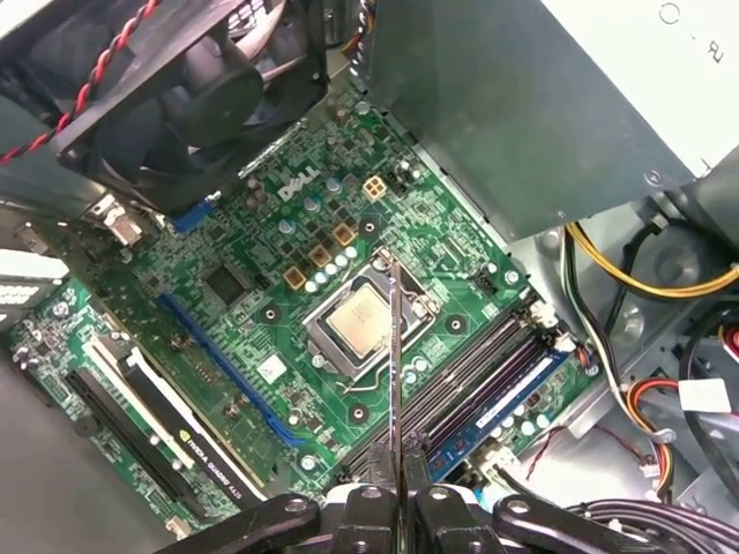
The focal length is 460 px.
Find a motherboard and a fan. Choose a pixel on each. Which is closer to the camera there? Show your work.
Motherboard: at (232, 300), depth ≈ 25.7 cm
Fan: at (174, 94), depth ≈ 14.8 cm
Comparison: 14.8 < 25.7
Answer: fan
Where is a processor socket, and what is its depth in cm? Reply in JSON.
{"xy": [356, 317], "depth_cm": 25.7}
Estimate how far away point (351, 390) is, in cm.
26.0
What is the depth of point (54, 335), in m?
0.25
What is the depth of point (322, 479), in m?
0.26
